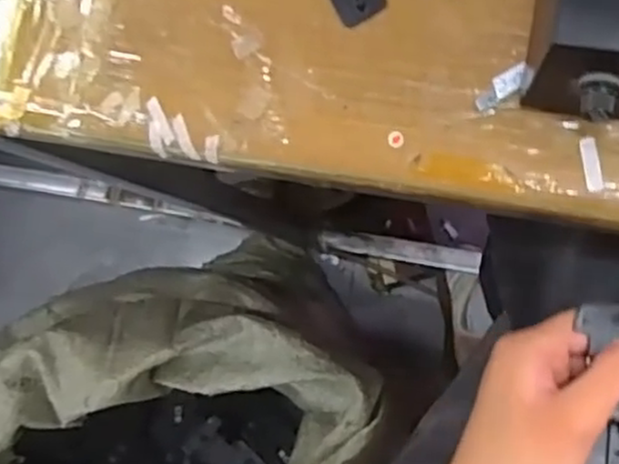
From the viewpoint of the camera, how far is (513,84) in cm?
27.1

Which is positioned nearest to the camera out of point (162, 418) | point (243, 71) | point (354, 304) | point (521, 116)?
point (521, 116)

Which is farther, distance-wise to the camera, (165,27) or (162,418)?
(162,418)

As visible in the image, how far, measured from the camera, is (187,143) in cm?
31.4

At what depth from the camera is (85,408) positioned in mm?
617

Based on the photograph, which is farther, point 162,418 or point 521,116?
point 162,418

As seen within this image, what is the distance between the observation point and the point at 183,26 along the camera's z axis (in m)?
0.318

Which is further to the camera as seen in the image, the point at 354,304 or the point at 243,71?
the point at 354,304

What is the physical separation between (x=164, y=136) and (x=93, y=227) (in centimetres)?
96.4

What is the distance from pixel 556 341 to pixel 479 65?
119mm

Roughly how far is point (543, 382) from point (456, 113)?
0.113 metres

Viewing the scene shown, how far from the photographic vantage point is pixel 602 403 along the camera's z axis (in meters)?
0.268

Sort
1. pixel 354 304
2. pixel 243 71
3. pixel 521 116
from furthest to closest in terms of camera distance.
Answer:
pixel 354 304
pixel 243 71
pixel 521 116

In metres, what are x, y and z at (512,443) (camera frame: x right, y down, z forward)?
(0.080, 0.083, 0.274)

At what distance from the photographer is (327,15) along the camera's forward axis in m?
0.300

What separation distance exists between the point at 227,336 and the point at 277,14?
1.143ft

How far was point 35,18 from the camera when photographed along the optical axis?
340 millimetres

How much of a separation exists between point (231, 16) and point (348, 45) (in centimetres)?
4.8

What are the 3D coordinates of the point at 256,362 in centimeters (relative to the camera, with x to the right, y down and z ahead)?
(-3.7, 10.4, 60.4)

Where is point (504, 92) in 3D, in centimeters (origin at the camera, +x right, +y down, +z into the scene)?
(7.6, -5.4, 27.2)

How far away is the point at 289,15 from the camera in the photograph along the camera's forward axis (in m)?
0.304

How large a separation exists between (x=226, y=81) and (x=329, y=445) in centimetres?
38.1

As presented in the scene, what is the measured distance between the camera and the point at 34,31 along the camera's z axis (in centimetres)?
34.0
